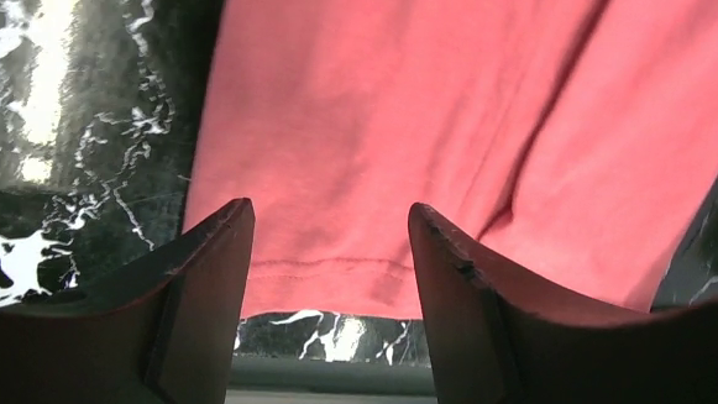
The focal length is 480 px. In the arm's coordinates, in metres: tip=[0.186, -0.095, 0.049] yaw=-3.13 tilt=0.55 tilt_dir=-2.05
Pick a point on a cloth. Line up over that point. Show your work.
Cloth: at (485, 38)
Where the gripper would land: (301, 165)
Error right in the image ≈ 0.073 m
Error up in the image ≈ 0.046 m
Image right, in the arm's axes = (cos(yaw), sin(yaw)) = (cos(-3.13), sin(-3.13)) = (-1.000, -0.012)
Image up, in the arm's axes = (-sin(yaw), cos(yaw)) = (0.012, -1.000)
Move = error right × image right + error up × image up = 0.073 × (-1.000, -0.012) + 0.046 × (0.012, -1.000) = (-0.072, -0.047) m
New position = tip + move = (0.186, -0.095) + (-0.072, -0.047) = (0.114, -0.142) m
Length of the move = √((-0.072)² + (-0.047)²) = 0.086 m
Lined up to begin with (within 0.02 m)? 0.086 ≥ 0.02, so no
